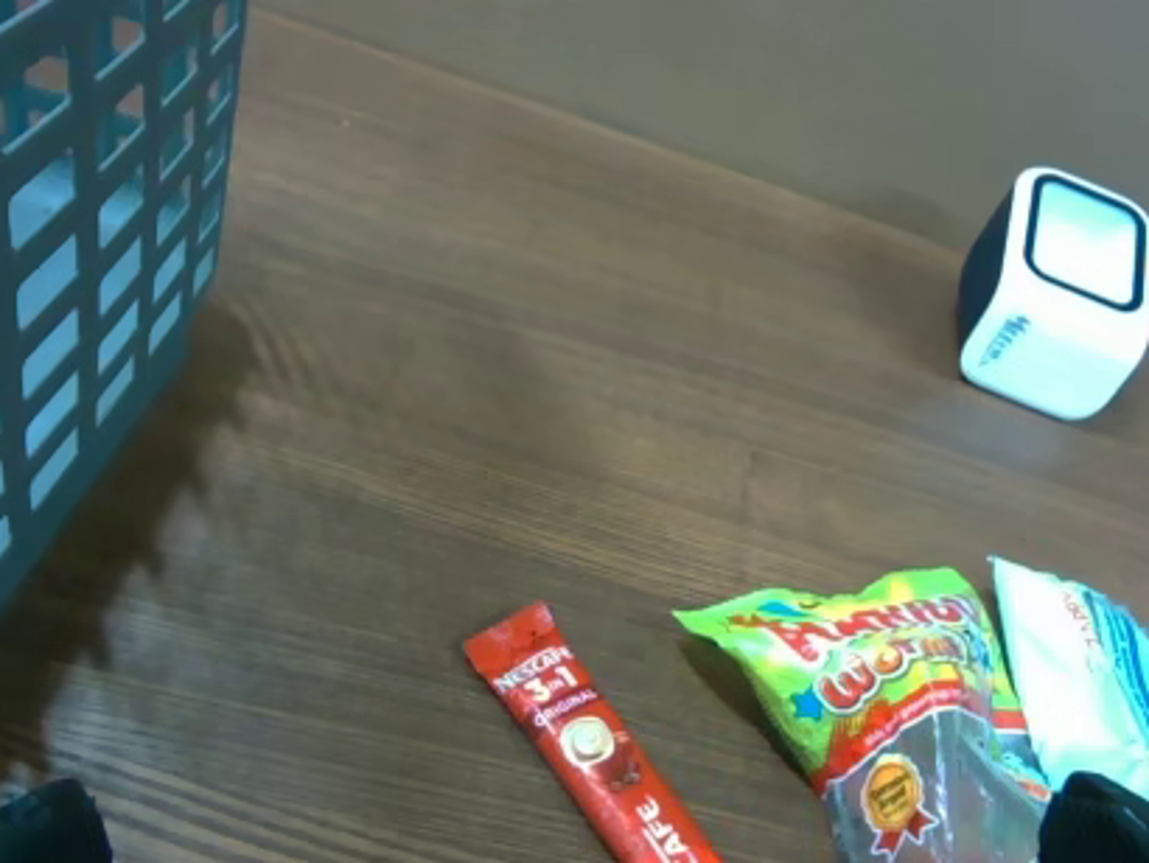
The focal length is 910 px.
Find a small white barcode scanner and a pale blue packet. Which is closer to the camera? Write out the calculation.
Small white barcode scanner: at (1060, 267), depth ~ 49.6 cm
Pale blue packet: at (1111, 727), depth ~ 33.5 cm
Depths: 33.5 < 49.6
Closer to the camera: pale blue packet
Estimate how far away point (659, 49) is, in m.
0.581
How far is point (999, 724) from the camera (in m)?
0.342
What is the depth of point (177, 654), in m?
0.290
